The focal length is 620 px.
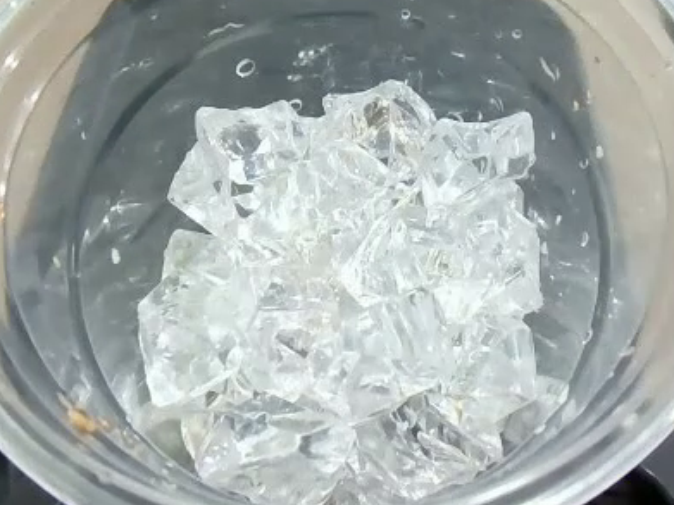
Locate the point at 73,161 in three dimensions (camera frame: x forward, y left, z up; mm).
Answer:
(127, 58, 19)

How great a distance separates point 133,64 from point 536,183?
0.094m

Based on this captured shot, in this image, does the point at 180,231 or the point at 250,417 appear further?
the point at 180,231

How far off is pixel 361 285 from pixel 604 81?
6.7 centimetres

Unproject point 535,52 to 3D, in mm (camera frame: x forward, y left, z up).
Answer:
(129, -44, 44)

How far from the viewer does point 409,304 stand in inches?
4.46

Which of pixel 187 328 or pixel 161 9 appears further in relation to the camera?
pixel 161 9

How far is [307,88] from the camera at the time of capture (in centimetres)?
14.4

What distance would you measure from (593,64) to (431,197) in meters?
0.046

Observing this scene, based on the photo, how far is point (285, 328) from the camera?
4.47 inches

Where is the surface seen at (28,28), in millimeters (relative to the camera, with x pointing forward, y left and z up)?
(117, 67, 47)

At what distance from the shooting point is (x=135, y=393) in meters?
0.111

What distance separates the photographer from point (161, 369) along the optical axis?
4.44 inches

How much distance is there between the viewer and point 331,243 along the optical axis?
0.394ft

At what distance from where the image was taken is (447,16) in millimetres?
137

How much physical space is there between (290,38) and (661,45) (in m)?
0.084

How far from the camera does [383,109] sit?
13.2cm

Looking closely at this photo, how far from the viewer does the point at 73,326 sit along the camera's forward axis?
115 millimetres

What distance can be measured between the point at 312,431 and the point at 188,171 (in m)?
0.062

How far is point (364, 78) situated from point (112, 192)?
6.3 cm

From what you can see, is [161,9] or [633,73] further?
[161,9]
